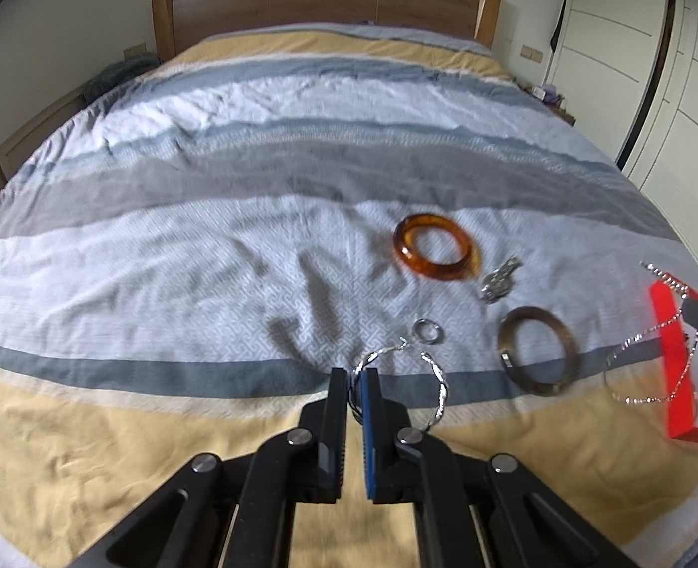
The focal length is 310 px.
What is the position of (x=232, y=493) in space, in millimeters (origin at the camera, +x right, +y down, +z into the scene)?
(-29, 51, 58)

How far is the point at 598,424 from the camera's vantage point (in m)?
0.163

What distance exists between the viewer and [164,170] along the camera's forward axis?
1.128 ft

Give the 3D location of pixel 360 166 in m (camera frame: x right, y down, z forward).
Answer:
(0.014, -0.140, 0.348)

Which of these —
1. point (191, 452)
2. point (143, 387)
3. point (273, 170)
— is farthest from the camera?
point (273, 170)

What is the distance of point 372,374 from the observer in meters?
0.115

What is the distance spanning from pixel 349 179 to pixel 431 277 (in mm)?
151

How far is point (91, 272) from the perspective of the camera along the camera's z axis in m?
0.226

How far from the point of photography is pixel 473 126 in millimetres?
500

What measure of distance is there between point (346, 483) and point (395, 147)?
0.394 meters

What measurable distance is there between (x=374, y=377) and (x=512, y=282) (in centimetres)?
19.8

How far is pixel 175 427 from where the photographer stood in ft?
0.508

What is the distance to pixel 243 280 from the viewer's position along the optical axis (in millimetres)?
228

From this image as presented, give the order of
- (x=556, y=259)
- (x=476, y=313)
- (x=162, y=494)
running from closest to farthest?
(x=162, y=494)
(x=476, y=313)
(x=556, y=259)

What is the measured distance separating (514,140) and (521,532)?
0.623 meters

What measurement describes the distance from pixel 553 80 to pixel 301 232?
213.4cm

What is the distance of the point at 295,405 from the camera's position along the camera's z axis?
0.171 m

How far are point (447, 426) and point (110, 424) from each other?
231 mm

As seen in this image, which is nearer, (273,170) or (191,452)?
(191,452)

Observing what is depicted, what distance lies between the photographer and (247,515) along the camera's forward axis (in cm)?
4.5

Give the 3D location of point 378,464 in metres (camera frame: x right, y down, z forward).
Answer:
(0.007, 0.046, 0.068)

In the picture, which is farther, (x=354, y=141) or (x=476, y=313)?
(x=354, y=141)

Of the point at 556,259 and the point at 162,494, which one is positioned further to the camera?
the point at 556,259
